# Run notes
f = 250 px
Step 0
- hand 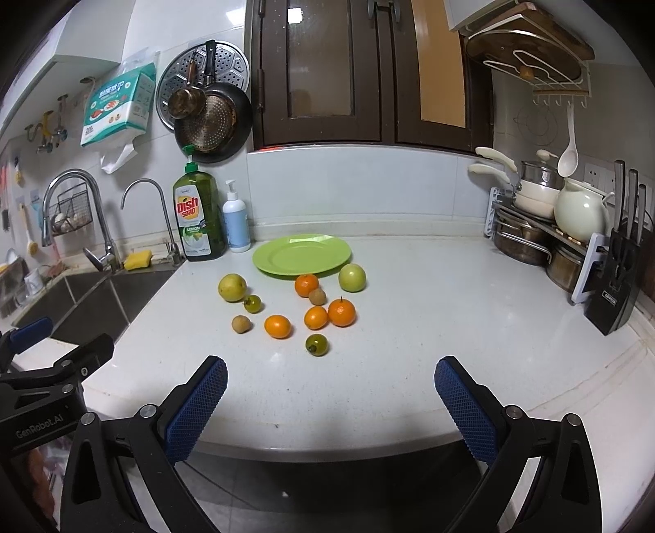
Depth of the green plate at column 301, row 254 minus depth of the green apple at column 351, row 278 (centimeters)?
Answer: 15.5
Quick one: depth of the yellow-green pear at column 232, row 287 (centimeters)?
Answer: 40.4
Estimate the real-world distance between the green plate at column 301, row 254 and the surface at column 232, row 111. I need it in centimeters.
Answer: 40.5
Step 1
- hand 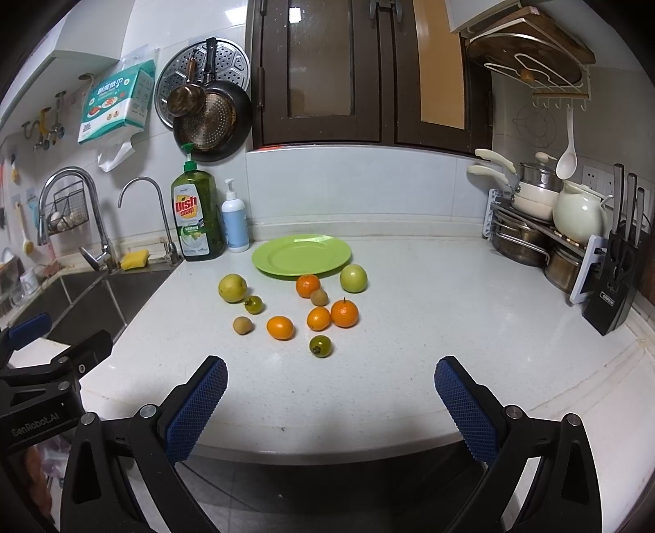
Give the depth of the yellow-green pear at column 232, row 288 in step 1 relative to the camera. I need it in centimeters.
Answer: 39.9
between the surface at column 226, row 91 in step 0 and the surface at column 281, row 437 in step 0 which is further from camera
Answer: surface at column 226, row 91 in step 0
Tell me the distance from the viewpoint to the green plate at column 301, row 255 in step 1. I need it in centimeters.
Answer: 57.6
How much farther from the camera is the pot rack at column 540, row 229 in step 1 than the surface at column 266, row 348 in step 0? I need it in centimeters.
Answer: 12.5
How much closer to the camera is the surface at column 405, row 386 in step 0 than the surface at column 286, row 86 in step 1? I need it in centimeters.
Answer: 27.5
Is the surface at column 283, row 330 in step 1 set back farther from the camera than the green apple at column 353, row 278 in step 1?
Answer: No
